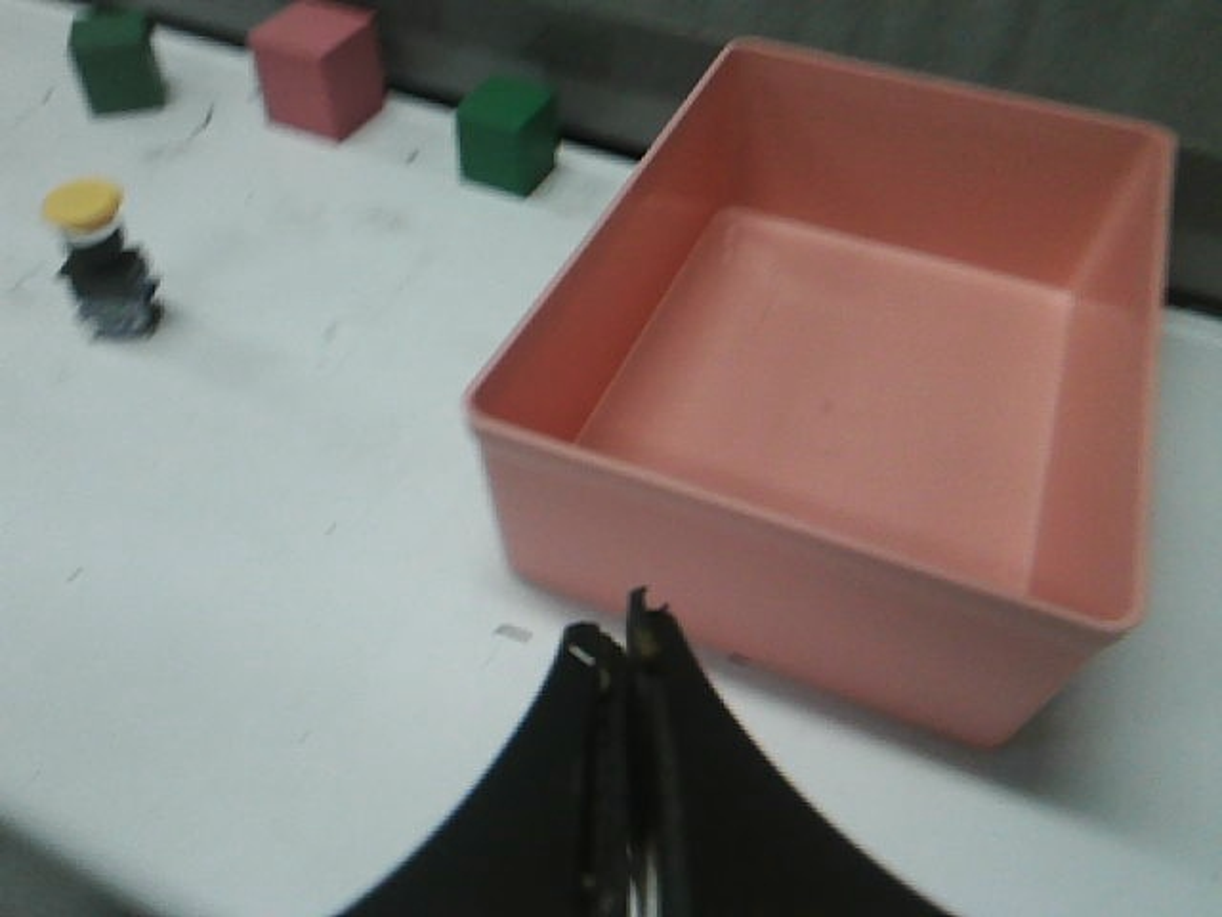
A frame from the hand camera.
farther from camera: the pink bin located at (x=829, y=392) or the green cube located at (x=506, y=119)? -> It's the green cube.
